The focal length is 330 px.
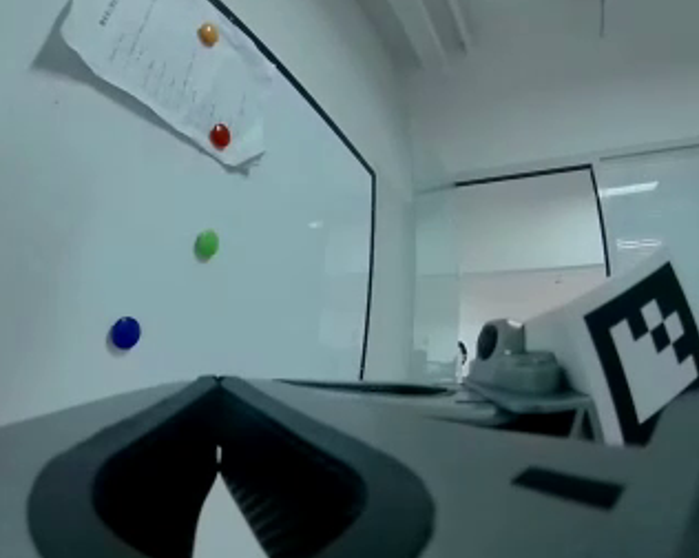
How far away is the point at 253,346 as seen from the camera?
43.1cm

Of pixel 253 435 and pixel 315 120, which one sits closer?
pixel 253 435

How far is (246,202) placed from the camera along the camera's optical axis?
1.354 feet

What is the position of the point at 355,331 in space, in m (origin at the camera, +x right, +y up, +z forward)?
(0.013, -0.111, 0.752)

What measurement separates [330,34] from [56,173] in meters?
1.862

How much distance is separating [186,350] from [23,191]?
228mm

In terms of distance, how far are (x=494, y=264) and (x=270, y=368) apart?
2.559 m

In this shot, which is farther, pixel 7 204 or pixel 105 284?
pixel 105 284

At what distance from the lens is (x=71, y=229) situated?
0.663 feet

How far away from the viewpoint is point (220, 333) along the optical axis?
374mm

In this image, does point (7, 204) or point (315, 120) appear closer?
point (7, 204)

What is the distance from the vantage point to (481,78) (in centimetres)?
255.1

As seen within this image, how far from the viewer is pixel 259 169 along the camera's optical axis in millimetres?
440

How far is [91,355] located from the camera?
226 millimetres

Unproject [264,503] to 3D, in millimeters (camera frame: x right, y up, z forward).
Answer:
(-20, -67, 91)

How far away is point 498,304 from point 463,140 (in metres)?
1.299

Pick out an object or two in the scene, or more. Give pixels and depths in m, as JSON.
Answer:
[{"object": "blue magnet", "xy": [122, 335], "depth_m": 0.248}]

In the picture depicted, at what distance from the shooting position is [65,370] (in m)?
0.204
